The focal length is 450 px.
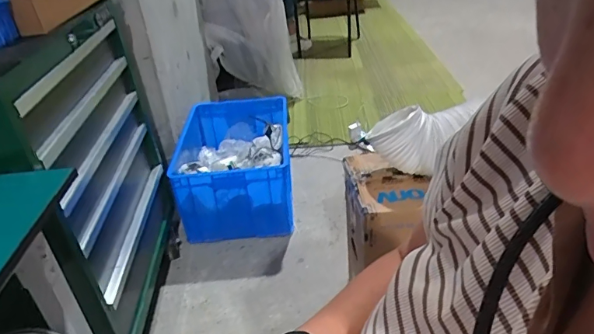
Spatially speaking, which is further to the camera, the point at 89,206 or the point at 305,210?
the point at 305,210

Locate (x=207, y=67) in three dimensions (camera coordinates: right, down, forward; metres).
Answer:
(-0.493, -0.553, 2.480)

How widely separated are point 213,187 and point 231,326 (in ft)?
1.528

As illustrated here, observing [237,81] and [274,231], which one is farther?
[237,81]

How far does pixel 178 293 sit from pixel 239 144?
0.751m

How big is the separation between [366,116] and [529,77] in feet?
6.414

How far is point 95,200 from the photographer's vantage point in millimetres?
1061

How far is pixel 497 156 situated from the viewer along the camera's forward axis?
0.263 m

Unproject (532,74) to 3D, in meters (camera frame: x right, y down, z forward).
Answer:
(0.138, -0.054, 0.261)

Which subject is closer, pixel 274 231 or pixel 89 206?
pixel 89 206

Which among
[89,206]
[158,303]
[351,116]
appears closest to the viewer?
[89,206]

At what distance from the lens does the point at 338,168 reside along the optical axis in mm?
2026

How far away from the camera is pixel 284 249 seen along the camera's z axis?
1616 mm

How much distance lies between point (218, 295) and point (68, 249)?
1.625ft

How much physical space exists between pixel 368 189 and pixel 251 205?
25.37 inches

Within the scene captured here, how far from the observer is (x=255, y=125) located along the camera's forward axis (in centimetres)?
204.6

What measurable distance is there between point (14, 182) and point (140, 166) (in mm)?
720

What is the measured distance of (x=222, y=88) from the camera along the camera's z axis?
249.9cm

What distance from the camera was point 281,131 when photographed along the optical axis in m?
1.948

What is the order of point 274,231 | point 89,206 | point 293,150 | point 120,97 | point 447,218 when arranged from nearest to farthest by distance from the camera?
1. point 447,218
2. point 89,206
3. point 120,97
4. point 274,231
5. point 293,150

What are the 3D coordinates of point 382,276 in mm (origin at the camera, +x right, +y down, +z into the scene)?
(82, 105, 429)

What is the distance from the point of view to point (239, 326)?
1.346 meters

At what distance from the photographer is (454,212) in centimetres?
28.2
